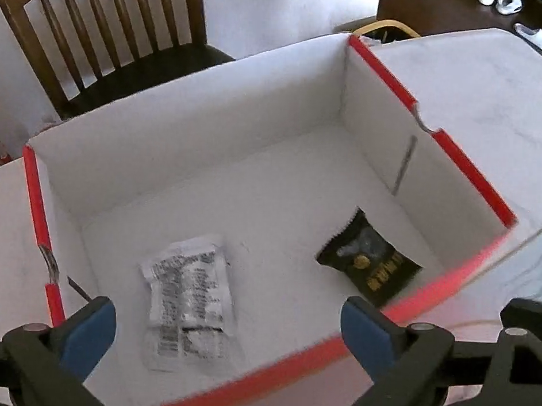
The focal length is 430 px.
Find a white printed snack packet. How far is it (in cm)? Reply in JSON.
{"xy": [190, 321], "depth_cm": 29.8}
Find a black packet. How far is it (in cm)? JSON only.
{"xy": [359, 252], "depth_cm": 30.3}
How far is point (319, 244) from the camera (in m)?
0.346
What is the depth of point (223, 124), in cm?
35.5
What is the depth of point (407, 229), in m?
0.346
